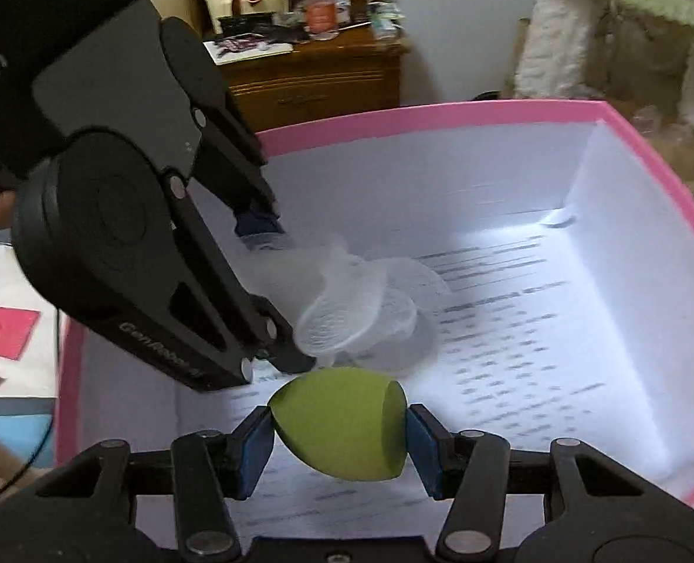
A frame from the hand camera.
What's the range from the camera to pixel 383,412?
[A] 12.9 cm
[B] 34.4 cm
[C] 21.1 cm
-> [A] 12.9 cm
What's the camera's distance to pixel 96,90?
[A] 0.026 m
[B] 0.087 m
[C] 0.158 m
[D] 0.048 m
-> [B] 0.087 m
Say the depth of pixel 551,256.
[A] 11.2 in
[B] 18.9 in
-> [A] 11.2 in
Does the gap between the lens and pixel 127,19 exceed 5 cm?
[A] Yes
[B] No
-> [A] Yes
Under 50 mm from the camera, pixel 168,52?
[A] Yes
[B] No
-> [B] No
